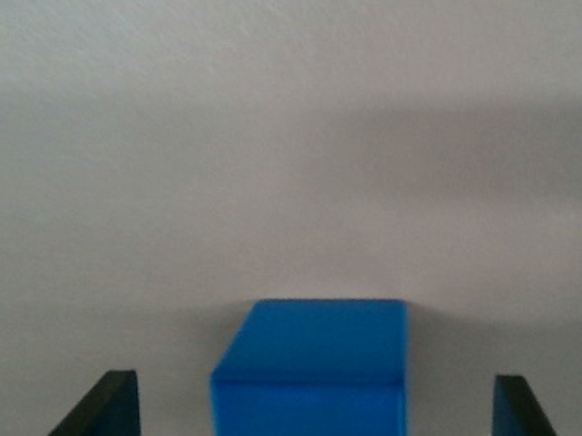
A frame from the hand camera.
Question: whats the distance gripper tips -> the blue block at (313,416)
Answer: 1.8 centimetres

